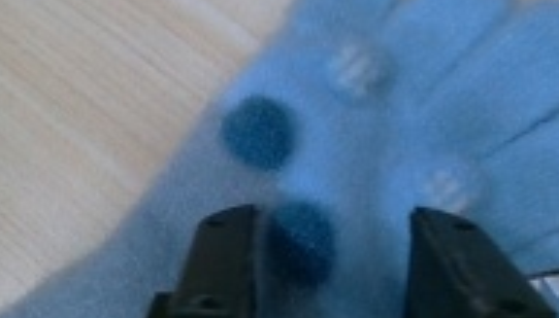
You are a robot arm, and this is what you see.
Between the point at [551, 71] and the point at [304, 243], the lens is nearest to the point at [304, 243].
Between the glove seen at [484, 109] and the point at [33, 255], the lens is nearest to the glove seen at [484, 109].
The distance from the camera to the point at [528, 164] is 12.6 cm.
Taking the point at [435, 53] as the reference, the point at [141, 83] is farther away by 3.0 cm.
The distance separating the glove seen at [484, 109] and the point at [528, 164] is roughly 1.7 cm.
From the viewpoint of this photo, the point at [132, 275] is 10.7 cm away.
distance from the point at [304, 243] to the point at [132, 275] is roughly 3.0 cm
